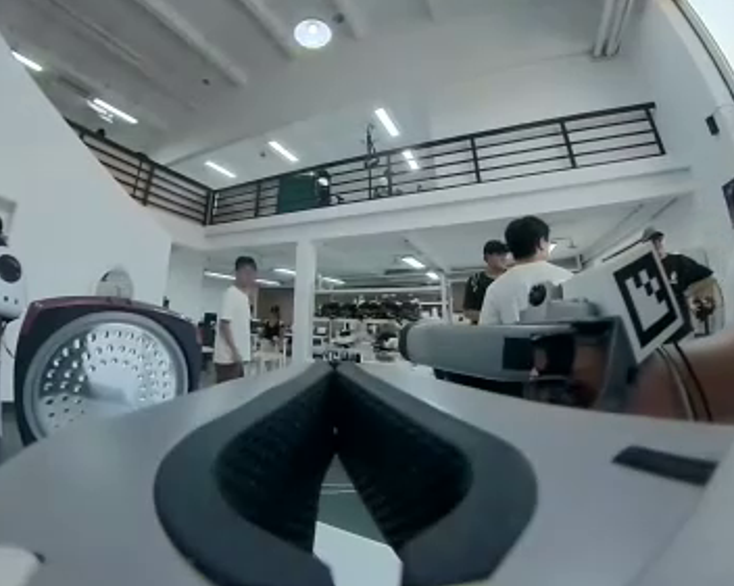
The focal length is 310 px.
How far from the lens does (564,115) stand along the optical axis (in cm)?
384.4

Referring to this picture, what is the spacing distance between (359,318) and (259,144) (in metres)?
5.120

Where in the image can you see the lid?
(96,374)

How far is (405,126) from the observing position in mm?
5851

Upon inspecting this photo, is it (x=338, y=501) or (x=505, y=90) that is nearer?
(x=338, y=501)

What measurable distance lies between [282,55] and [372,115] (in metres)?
2.257

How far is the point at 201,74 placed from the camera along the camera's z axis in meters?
4.981

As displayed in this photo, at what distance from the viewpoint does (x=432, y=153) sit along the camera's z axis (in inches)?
182.40

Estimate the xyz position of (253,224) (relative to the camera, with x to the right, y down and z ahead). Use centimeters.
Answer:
(-192.0, -111.8, 500.4)

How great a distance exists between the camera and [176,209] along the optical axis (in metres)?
5.154

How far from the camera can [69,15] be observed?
8.788 feet

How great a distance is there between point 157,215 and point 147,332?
5.557m

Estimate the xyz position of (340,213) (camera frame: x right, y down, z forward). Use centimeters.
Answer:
(-36.6, -113.3, 442.3)

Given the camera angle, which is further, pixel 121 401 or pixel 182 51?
pixel 182 51

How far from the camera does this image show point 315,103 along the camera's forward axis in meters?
5.238

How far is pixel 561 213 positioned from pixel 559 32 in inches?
128.27

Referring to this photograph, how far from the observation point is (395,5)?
3.842 meters

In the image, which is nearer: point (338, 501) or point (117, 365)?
point (117, 365)
